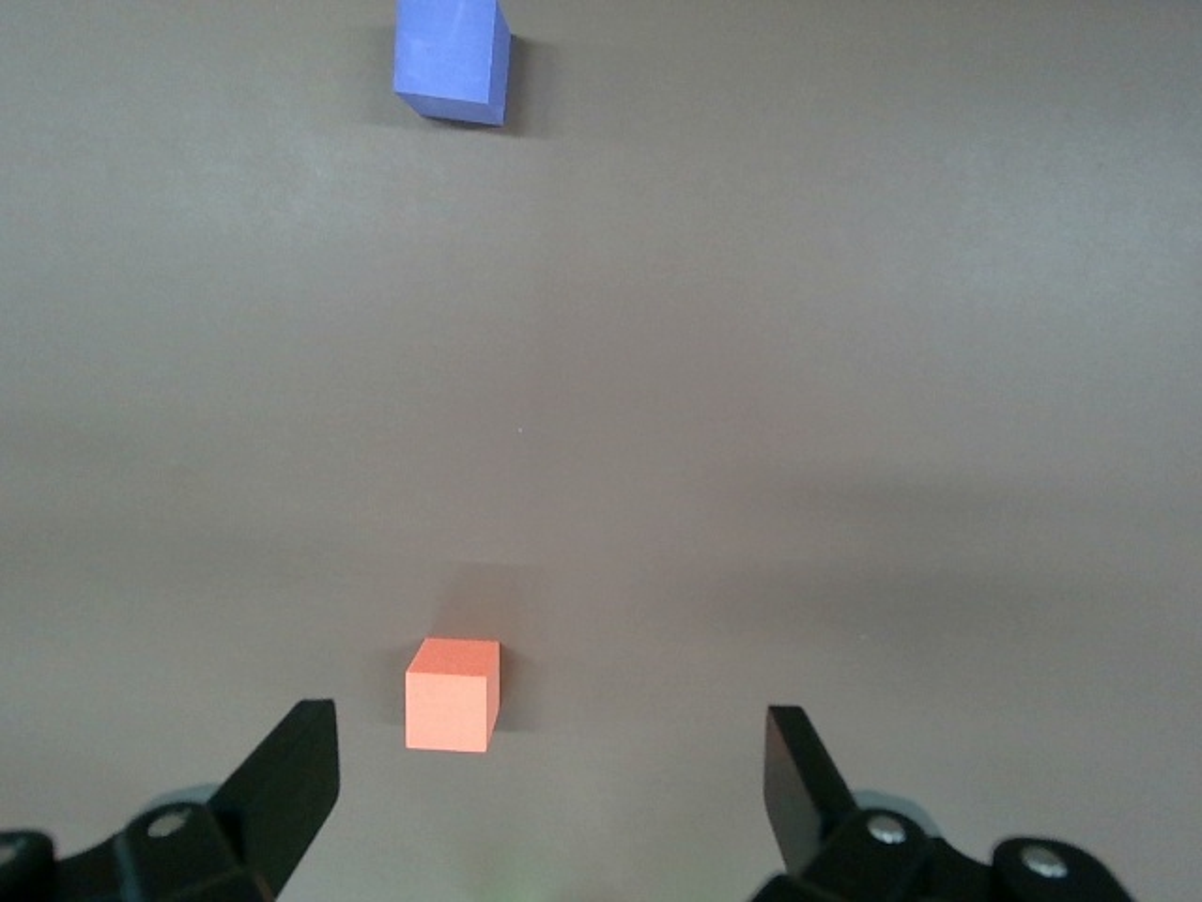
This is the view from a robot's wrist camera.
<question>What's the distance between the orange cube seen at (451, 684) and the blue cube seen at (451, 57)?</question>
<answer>42.1 cm</answer>
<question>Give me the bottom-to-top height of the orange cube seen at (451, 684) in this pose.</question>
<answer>6.1 cm</answer>
